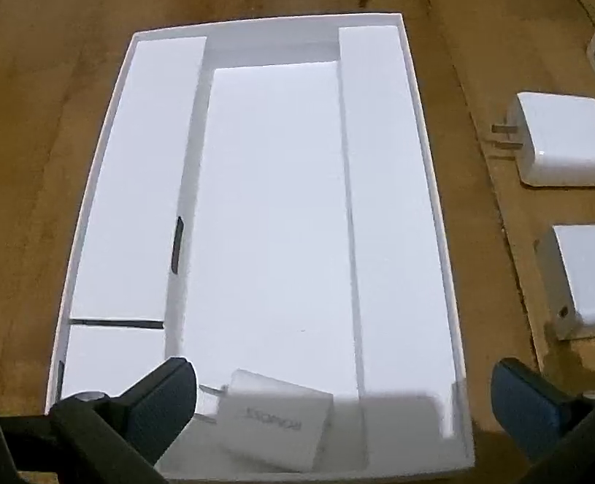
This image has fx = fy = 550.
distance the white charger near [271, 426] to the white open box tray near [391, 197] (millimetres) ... 113
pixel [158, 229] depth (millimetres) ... 249
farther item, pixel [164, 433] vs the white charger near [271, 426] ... white charger near [271, 426]
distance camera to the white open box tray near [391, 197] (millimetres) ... 243
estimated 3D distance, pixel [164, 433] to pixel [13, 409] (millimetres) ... 166
